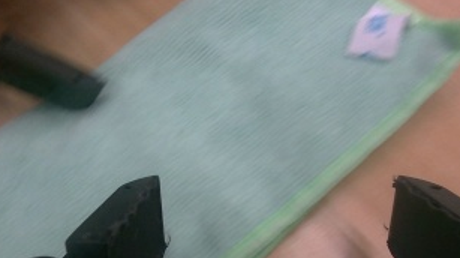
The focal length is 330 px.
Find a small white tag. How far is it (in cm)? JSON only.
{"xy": [378, 32], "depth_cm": 16.3}
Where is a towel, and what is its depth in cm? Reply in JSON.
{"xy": [216, 125], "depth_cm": 15.1}
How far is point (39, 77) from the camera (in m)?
0.13
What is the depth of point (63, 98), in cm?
14.3
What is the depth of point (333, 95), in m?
0.15
